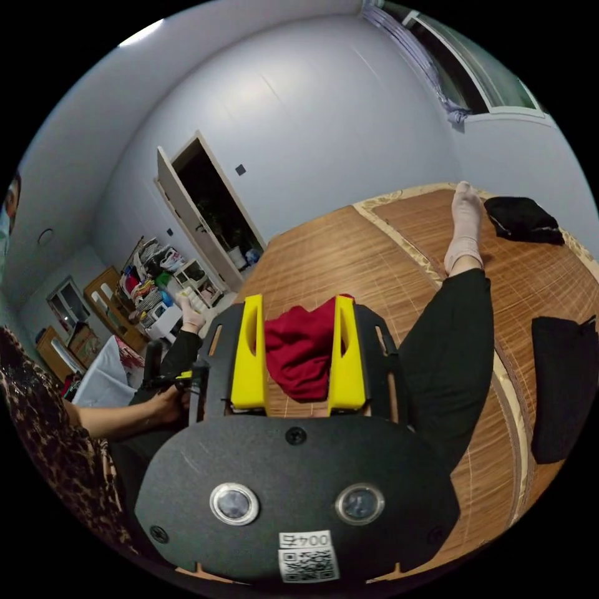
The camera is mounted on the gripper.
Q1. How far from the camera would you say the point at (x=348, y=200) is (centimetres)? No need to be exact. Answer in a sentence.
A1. The range from the camera to the point at (x=348, y=200) is 198 cm.

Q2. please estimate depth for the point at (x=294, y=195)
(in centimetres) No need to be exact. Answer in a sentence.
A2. The point at (x=294, y=195) sits 207 cm from the camera.

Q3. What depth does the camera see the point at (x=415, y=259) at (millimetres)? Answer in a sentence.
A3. The depth of the point at (x=415, y=259) is 553 mm.

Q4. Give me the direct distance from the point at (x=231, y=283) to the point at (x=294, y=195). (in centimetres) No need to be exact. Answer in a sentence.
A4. From the point at (x=231, y=283) to the point at (x=294, y=195) it is 185 cm.

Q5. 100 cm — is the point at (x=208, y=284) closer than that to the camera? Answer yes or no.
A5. No

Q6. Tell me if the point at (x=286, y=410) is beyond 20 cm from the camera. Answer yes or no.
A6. Yes

